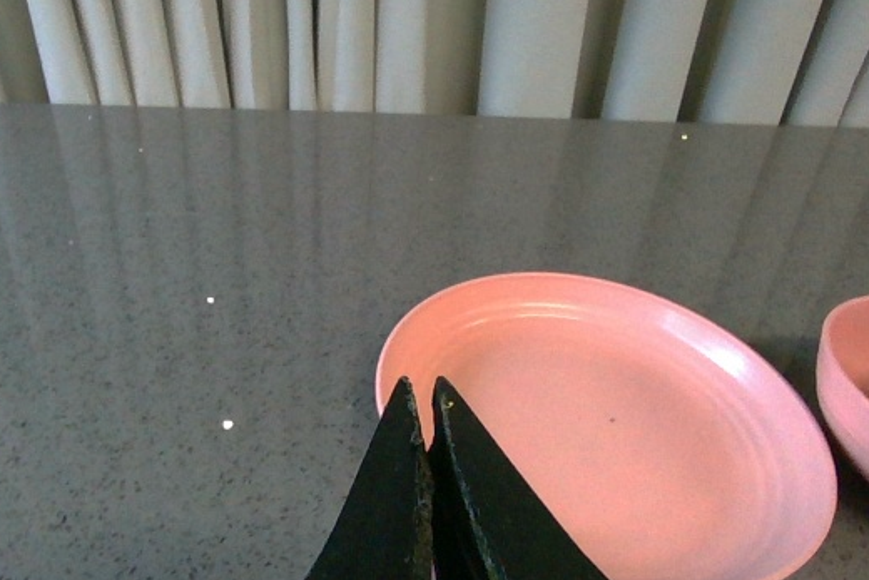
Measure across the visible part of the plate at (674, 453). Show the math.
Real size: about 19.4 cm
Edges: (447, 289), (806, 560)
Size in the image = sqrt((806 - 447)^2 + (560 - 289)^2) = 450 px
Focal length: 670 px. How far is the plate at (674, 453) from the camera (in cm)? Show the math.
Depth = focal length * real size / size in the image = 670 * 19.4 / 450 = 28.9 cm
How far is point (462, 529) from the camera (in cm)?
7.3
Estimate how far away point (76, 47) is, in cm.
67.0
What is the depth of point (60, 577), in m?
0.252
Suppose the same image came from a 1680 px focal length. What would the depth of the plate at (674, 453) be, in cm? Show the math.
Depth = focal length * real size / size in the image = 1680 * 19.4 / 450 = 72.4 cm
